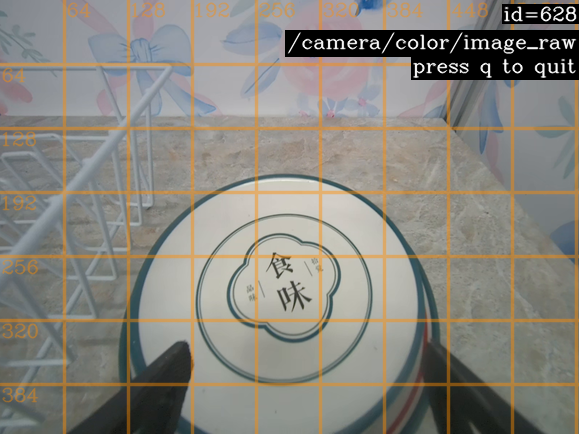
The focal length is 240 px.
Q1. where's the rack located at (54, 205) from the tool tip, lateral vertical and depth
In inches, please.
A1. left: 3.7 / up: 2.0 / forward: 0.9

